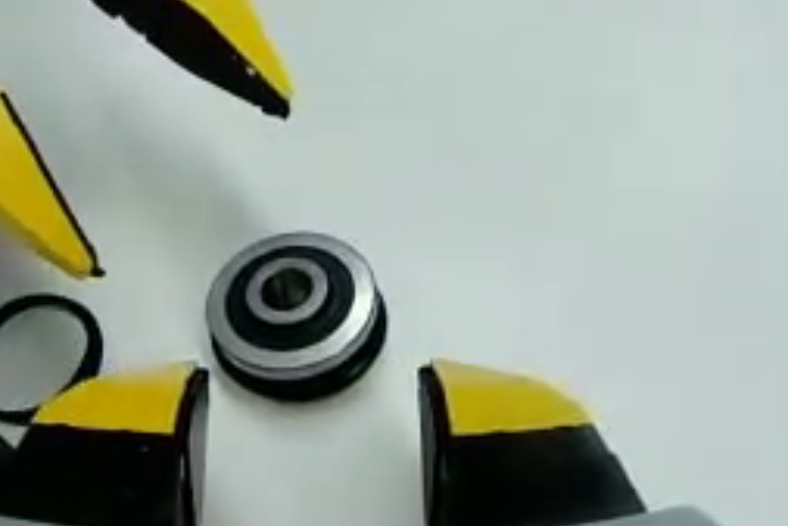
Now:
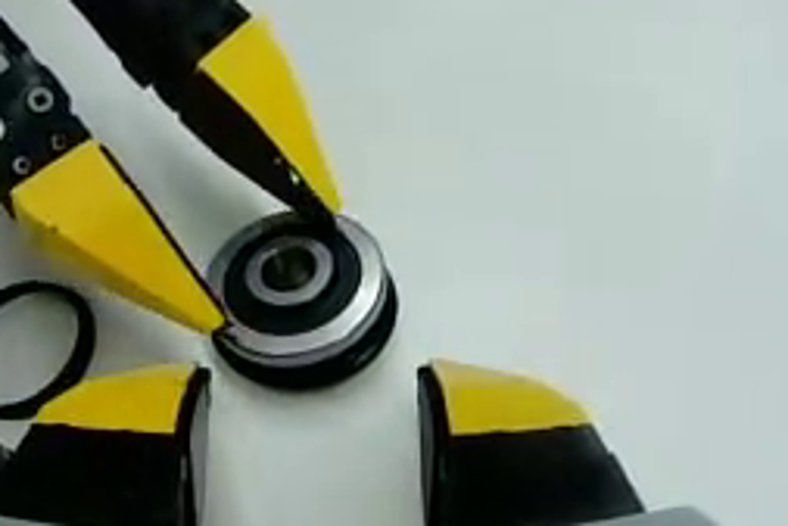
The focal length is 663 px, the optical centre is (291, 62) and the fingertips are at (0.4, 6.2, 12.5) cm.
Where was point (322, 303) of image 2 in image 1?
[317, 321]
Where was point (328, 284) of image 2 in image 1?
[323, 304]
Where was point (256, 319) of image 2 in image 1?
[256, 335]
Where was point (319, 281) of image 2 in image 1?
[314, 301]
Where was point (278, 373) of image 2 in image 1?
[277, 386]
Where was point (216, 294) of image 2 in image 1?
[218, 311]
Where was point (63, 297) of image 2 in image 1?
[70, 310]
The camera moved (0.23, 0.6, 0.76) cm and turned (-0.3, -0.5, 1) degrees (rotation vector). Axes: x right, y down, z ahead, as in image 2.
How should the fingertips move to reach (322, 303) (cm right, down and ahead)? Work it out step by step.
In image 1: (317, 321)
Lens distortion: too large to triangulate
Depth ≈ 13.1 cm
Right of the camera ≈ 0.6 cm
Down from the camera ≈ 5.0 cm
Offset = (right, down, depth) - fingertips = (0.6, 5.0, 13.1) - (0.4, 6.2, 12.5) = (0.2, -1.2, 0.6) cm
Would the fingertips close on that exact spot? maybe
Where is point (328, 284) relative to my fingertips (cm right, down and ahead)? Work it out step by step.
In image 1: (323, 304)
Lens distortion: too large to triangulate
Depth ≈ 13.4 cm
Right of the camera ≈ 0.8 cm
Down from the camera ≈ 4.7 cm
Offset = (right, down, depth) - fingertips = (0.8, 4.7, 13.4) - (0.4, 6.2, 12.5) = (0.4, -1.5, 0.9) cm
Would the fingertips close on that exact spot? maybe
